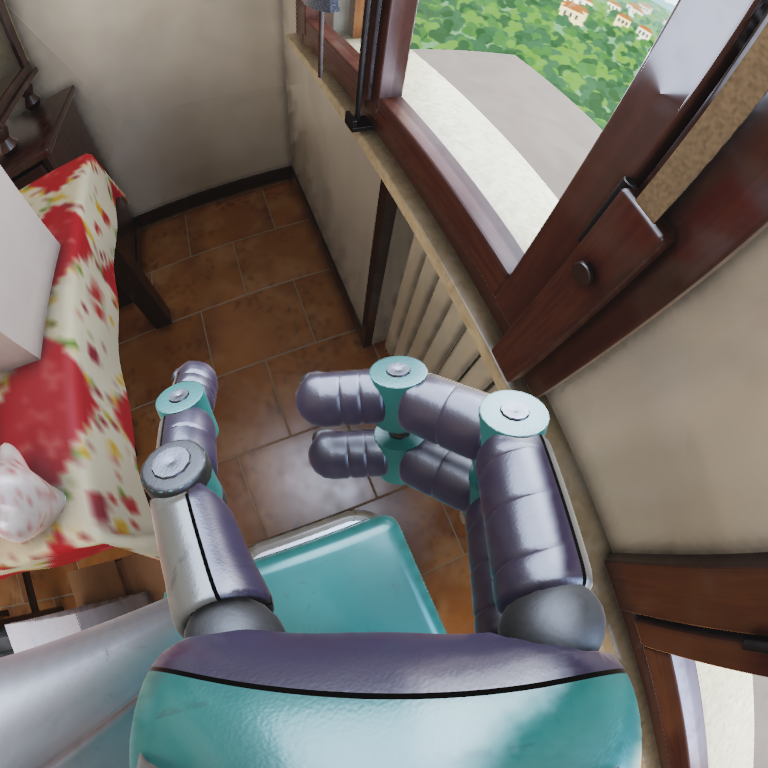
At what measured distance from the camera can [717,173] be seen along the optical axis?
0.16 m

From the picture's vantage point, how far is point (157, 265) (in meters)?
1.48

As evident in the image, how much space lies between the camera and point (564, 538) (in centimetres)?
5.0

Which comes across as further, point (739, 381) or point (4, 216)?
point (4, 216)

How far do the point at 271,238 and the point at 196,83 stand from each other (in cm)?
76.5

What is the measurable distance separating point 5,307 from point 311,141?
1.11m

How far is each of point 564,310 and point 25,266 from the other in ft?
2.72

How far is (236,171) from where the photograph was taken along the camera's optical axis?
1539 mm

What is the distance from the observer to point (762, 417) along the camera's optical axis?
0.20 m

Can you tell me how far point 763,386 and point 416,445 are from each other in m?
0.29

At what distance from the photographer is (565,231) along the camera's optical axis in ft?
1.04

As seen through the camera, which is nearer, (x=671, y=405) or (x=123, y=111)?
(x=671, y=405)

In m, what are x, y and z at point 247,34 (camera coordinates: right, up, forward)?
(-0.494, 1.264, 0.933)

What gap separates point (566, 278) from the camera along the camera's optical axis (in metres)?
0.31

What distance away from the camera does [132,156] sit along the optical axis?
1.18 metres

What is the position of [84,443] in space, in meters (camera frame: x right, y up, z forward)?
(-0.474, -0.094, 0.481)

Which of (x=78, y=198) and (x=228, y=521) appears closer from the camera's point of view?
(x=228, y=521)

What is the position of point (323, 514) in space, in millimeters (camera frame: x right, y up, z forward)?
(-201, -434, 1230)

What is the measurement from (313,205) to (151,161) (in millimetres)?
764

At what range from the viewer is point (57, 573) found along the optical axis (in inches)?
39.42

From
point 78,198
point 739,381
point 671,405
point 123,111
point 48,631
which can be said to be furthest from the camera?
point 123,111

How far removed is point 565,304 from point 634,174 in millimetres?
139

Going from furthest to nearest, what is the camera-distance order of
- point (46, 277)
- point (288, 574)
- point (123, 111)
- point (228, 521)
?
point (123, 111), point (46, 277), point (288, 574), point (228, 521)
